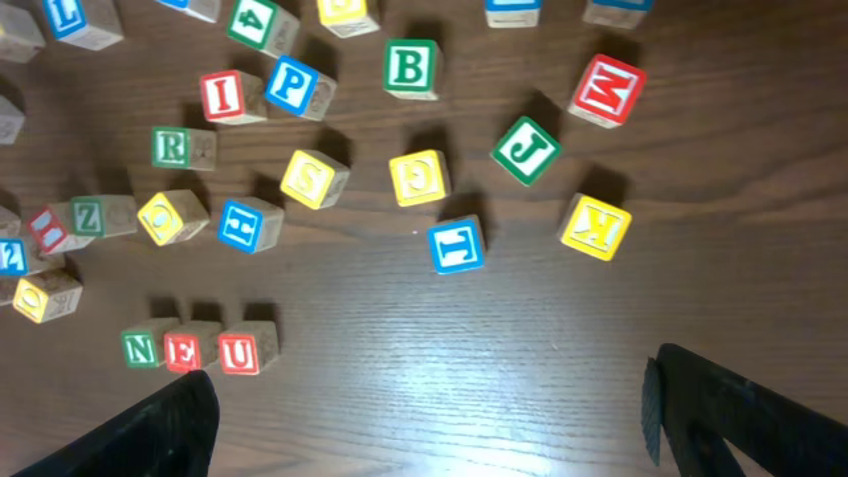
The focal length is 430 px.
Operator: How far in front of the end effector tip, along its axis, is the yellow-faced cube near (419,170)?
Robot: 18.4 cm.
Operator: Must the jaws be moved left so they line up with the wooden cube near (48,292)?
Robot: Yes.
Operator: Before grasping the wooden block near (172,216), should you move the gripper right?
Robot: No.
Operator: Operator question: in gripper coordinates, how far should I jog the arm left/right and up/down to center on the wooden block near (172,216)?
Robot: 17.9 cm left, 4.3 cm down.
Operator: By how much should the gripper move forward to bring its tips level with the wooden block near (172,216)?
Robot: 21.2 cm.
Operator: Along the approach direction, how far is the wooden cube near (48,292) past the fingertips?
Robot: 22.3 cm.
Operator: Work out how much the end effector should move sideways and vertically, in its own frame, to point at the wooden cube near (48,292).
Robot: 30.5 cm left, 11.5 cm down.
